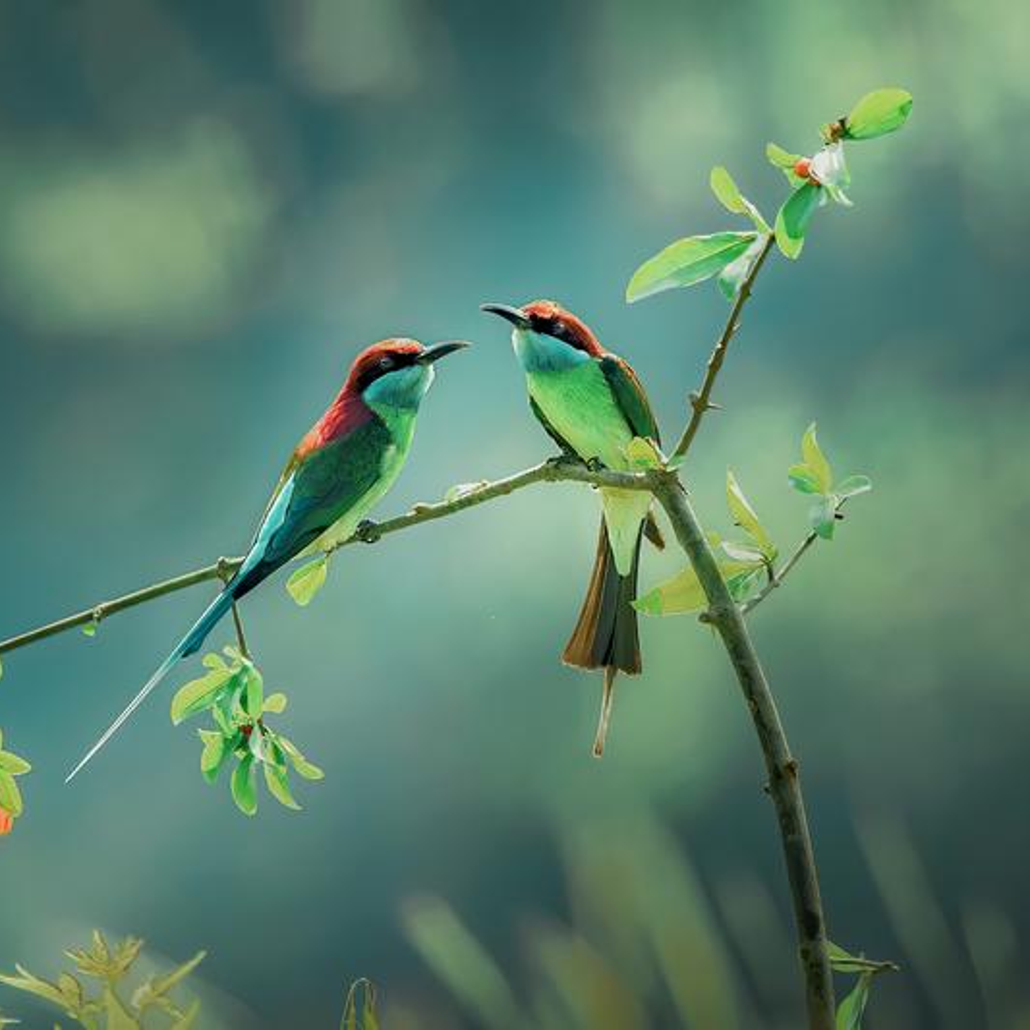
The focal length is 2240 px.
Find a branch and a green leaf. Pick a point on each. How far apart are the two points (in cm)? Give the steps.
Branch: at (230, 567), depth ≈ 109.6 cm
Green leaf: at (688, 261), depth ≈ 101.5 cm
Gap across the image ≈ 25.3 cm
Depth gap = 109.6 - 101.5 = 8.1 cm
Total distance = √(gap across the image² + depth gap²) = √(25.3² + 8.1²) = 26.6 cm
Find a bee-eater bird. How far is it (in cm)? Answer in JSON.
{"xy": [601, 439], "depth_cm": 113.6}
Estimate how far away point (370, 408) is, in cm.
114.0
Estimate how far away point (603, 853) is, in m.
1.451
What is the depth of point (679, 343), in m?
1.463
